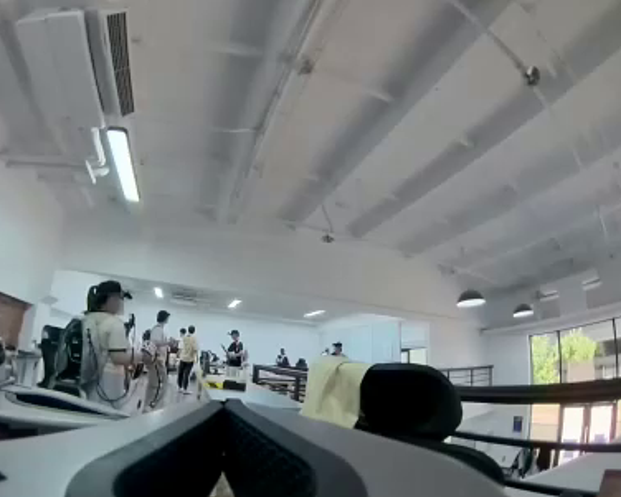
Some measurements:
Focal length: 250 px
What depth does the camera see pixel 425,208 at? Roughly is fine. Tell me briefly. Depth: 14 ft.
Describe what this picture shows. A wide, tilted view of a bright indoor space with a white beamed ceiling, several people standing in the background on the left, and a black object with a pale yellow cloth beside it in the foreground.
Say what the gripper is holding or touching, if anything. The gripper doesn't appear to be holding anything.
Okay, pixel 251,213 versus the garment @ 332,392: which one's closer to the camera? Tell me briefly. The garment @ 332,392, by the look of it.
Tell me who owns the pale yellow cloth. Can't tell from the photo.
